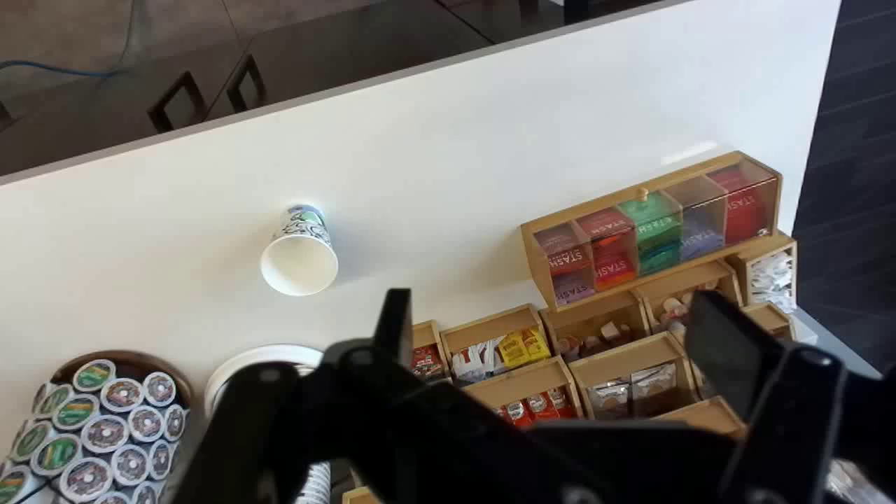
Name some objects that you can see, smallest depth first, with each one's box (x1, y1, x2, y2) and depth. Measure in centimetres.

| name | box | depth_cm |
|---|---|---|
| coffee pod | [59, 457, 113, 503] | 59.8 |
| coffee pod | [30, 433, 81, 477] | 60.8 |
| coffee pod | [9, 421, 57, 464] | 63.0 |
| coffee pod | [111, 444, 150, 486] | 64.6 |
| coffee pod | [81, 415, 129, 454] | 64.7 |
| white paper cup | [260, 205, 338, 296] | 64.7 |
| coffee pod | [52, 394, 99, 430] | 66.2 |
| coffee pod | [35, 384, 74, 419] | 68.9 |
| coffee pod | [128, 405, 164, 442] | 69.3 |
| coffee pod | [149, 440, 172, 480] | 69.5 |
| coffee pod | [100, 378, 144, 413] | 69.6 |
| coffee pod | [72, 359, 116, 392] | 71.1 |
| brown round bowl | [51, 350, 193, 409] | 74.3 |
| coffee pod | [143, 372, 176, 407] | 74.5 |
| coffee pod | [164, 405, 186, 442] | 74.9 |
| wooden condiment organizer | [568, 332, 699, 419] | 77.8 |

